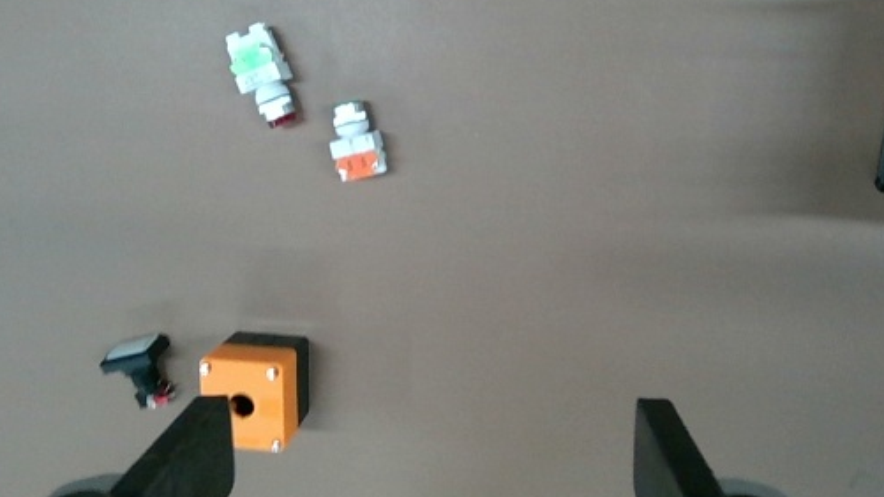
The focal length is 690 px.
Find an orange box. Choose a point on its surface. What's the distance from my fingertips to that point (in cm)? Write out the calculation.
Where the fingertips would meet: at (433, 436), depth ≈ 16.4 cm
Orange box: at (254, 386), depth ≈ 55.9 cm
Ahead = object depth − fingertip depth = 55.9 − 16.4 = 39.5 cm
Right of the fingertips ≈ -17.2 cm
Down from the fingertips ≈ 10.9 cm
Distance = √(ahead² + right² + down²) = √(39.5² + (-17.2)² + 10.9²) = 44.4 cm
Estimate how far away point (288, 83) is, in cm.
57.9
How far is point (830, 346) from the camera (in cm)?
57.0
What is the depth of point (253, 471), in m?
0.642
